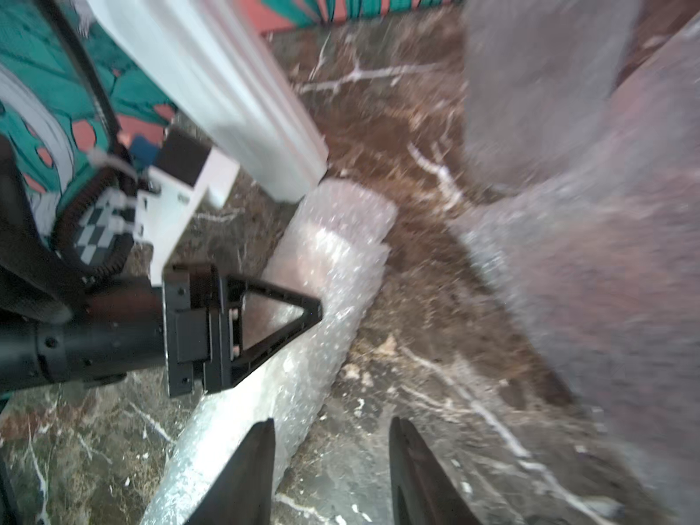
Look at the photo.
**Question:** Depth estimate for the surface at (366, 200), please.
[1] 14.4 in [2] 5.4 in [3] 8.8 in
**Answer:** 3

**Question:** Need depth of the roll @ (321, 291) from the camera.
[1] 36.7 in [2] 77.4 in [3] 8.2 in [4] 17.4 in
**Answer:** 3

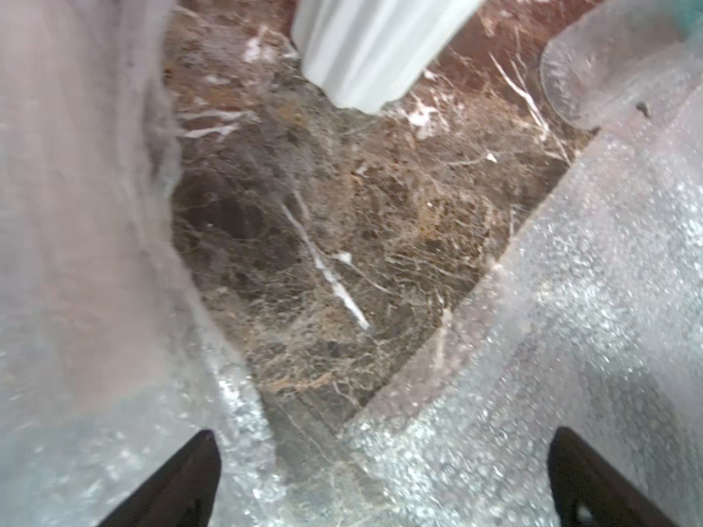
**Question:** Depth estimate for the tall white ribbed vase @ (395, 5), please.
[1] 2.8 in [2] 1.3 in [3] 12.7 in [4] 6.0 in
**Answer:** 4

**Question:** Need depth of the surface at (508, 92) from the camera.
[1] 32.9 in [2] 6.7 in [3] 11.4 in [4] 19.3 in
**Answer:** 3

